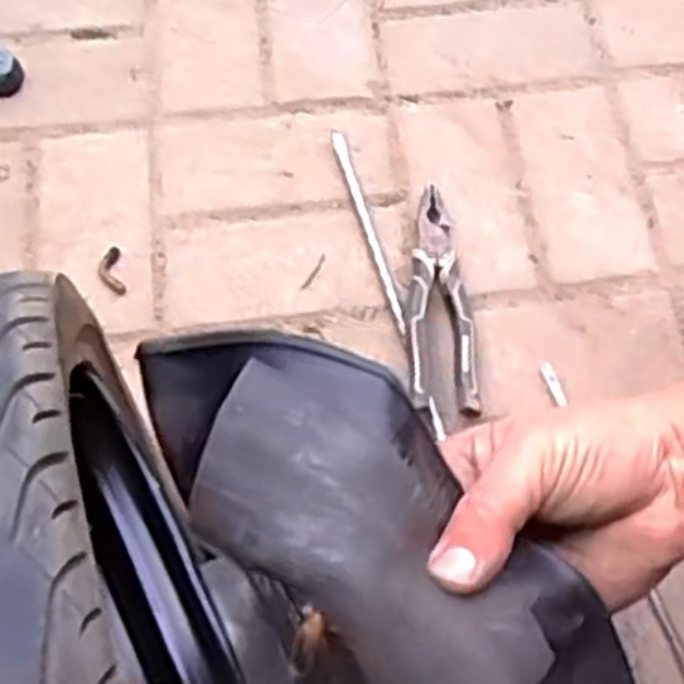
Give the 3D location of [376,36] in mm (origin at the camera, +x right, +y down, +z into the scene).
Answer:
(31, -273, 841)

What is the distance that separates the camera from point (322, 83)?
819 mm

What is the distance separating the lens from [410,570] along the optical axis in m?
0.298

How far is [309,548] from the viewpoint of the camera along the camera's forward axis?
0.297 m

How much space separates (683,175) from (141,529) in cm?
58.9

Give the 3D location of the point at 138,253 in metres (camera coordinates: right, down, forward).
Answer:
(-0.159, -0.070, 0.760)

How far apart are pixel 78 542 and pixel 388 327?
45.8cm

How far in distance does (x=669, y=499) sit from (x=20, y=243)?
0.588m

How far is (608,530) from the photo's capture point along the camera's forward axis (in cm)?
33.2

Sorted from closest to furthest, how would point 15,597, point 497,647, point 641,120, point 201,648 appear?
point 15,597 → point 497,647 → point 201,648 → point 641,120

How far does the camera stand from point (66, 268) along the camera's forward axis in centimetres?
75.8

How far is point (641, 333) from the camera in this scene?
2.374 ft

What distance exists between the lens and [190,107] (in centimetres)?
81.5

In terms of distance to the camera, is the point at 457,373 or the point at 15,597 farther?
the point at 457,373

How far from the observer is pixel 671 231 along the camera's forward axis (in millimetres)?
758

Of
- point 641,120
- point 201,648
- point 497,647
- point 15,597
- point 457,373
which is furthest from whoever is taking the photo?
point 641,120

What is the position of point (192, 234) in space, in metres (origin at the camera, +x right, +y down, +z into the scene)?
(-0.118, -0.086, 0.766)

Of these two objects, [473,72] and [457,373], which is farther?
[473,72]

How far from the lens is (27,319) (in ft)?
1.164

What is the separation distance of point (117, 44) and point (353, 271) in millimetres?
308

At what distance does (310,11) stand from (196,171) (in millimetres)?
195

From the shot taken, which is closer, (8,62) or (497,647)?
(497,647)

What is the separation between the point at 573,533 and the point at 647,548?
2.6cm
